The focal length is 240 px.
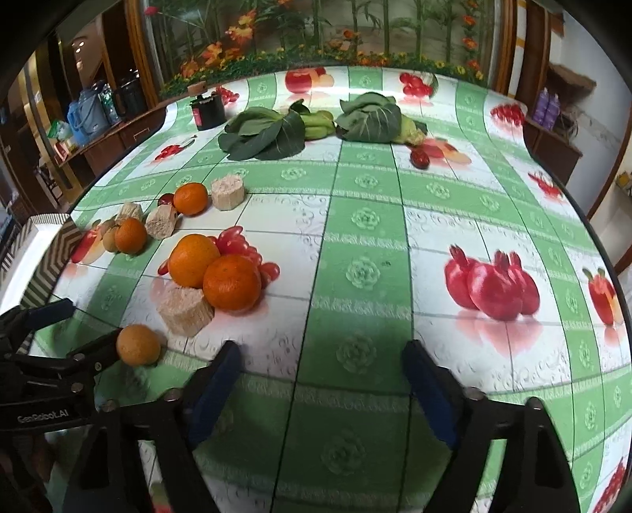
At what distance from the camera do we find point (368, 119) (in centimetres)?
23.1

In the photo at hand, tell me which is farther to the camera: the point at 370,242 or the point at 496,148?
the point at 496,148

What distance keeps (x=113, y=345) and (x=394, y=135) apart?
32.2cm

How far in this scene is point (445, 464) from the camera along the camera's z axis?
0.268 ft

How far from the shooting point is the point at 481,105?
11.06 inches

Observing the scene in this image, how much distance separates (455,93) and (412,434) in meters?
0.492

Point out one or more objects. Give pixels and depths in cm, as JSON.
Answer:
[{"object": "dark jar", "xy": [208, 111], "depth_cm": 30.3}]

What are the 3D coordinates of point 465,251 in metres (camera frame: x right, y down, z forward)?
(0.108, -0.022, 0.154)

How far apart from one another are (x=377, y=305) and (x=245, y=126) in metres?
0.249

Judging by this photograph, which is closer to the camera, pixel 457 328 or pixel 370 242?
pixel 457 328

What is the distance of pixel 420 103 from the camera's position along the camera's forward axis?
315 millimetres

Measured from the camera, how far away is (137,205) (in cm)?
18.3

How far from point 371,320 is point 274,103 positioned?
428 mm

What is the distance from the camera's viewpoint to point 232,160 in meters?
0.240

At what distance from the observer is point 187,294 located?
125 millimetres

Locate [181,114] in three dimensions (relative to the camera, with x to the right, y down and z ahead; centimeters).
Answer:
(-31.3, -38.0, 39.5)

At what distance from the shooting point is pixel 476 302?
5.16 inches

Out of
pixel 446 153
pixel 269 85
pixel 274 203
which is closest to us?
pixel 274 203
